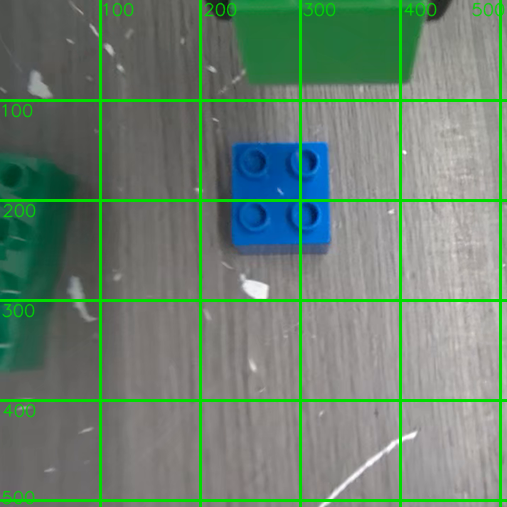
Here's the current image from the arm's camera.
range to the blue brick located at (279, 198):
153 millimeters
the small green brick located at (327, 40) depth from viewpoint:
77 millimeters
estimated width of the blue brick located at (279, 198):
31 millimeters
